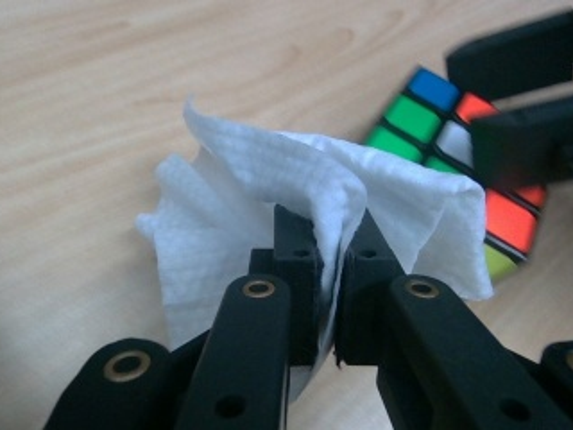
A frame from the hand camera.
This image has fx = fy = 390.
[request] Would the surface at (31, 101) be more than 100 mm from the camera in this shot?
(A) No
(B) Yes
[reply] B
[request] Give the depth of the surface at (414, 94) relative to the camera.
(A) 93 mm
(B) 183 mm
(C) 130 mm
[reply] C
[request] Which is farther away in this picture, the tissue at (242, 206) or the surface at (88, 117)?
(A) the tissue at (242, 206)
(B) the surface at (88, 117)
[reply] B
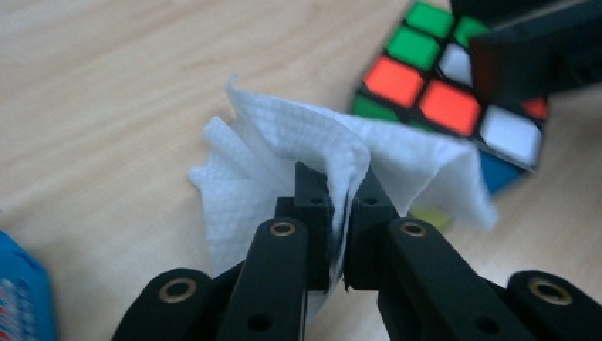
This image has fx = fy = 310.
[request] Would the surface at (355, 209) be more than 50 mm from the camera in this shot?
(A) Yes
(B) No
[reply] A
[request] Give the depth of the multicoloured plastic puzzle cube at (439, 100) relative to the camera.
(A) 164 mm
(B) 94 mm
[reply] B
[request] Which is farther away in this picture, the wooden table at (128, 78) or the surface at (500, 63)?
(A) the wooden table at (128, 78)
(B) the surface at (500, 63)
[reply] A
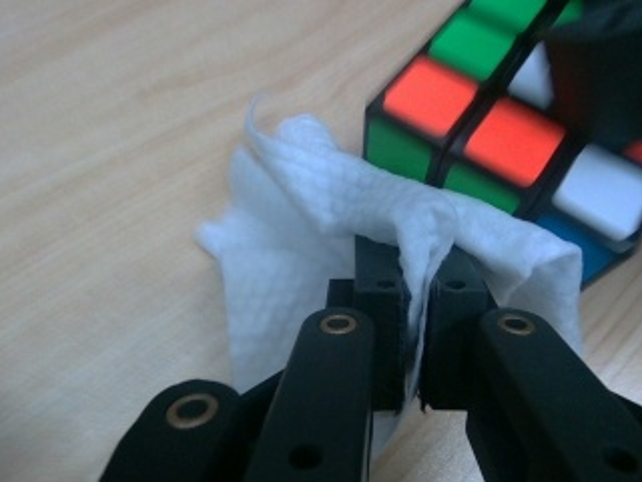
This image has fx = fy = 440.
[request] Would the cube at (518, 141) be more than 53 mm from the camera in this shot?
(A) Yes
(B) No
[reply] A
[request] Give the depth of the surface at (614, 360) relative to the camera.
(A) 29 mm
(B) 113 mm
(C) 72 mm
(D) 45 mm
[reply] B
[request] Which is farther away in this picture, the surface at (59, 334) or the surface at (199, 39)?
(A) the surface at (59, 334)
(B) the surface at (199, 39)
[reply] B
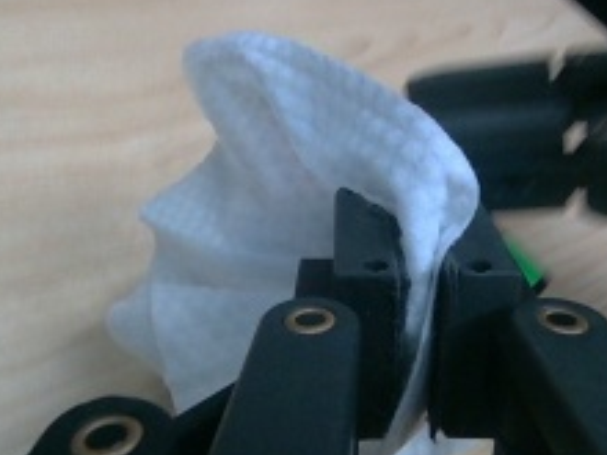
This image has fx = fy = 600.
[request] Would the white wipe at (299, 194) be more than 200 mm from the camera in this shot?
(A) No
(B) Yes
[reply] A
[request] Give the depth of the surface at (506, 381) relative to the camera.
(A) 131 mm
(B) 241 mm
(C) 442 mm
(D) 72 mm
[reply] D
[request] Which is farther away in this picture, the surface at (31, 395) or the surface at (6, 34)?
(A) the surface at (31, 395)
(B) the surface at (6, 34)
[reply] B
